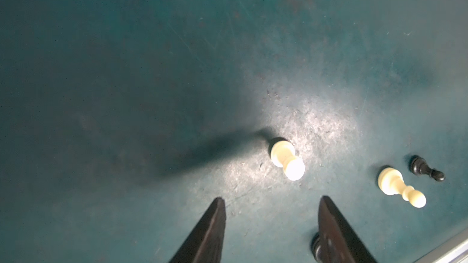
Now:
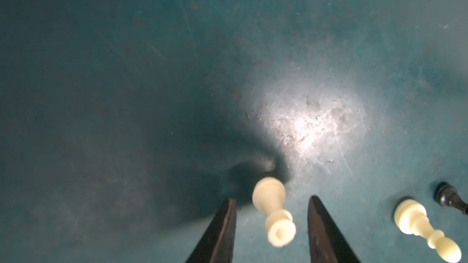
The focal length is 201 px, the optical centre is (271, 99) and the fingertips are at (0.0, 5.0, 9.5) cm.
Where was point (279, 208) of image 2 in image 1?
[291, 155]
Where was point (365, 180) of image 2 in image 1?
[354, 149]
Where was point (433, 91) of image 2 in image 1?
[402, 81]
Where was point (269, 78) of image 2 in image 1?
[284, 66]
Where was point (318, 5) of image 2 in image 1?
[317, 17]
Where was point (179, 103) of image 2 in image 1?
[222, 81]
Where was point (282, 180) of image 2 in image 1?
[292, 143]
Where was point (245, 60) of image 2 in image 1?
[267, 53]
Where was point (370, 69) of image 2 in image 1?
[355, 63]
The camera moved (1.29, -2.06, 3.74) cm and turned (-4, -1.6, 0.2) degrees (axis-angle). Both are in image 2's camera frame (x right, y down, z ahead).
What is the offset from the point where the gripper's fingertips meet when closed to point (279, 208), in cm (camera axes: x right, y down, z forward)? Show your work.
In image 1: (291, 155)
Lens distortion: small
Without the rotation = (291, 155) rotated by (4, 1.6, -0.2) degrees = (296, 140)
Parallax in y = 140 - 208 = -68 px
Pixels from centre = 140 - 99 = 41 px
Depth = (focal length * move down - pixels from centre * move ahead) / parallax = (201 * (-2.06) - 41 * 3.74) / (-68) = (-414.06 - 153.34) / (-68) = -567.4 / (-68) = 8.3 cm
Right of the camera ~ 0.4 cm
Down from the camera ~ 4.2 cm
Offset = (right, down, depth) - fingertips = (0.4, 4.2, 8.3) - (0.0, 5.0, 9.5) = (0.4, -0.8, -1.2) cm
Between the fingers? maybe
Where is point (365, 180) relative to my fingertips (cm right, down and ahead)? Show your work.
In image 1: (354, 149)
Lens distortion: small
Without the rotation = (354, 149) rotated by (4, 1.6, -0.2) degrees = (360, 135)
Parallax in y = 135 - 180 = -45 px
Pixels from centre = 135 - 99 = 36 px
Depth = (focal length * move down - pixels from centre * move ahead) / parallax = (201 * (-2.06) - 36 * 3.74) / (-45) = (-414.06 - 134.64) / (-45) = -548.7 / (-45) = 12.2 cm
Right of the camera ~ 5.7 cm
Down from the camera ~ 4.6 cm
Offset = (right, down, depth) - fingertips = (5.7, 4.6, 12.2) - (0.0, 5.0, 9.5) = (5.7, -0.4, 2.7) cm
Between the fingers? no
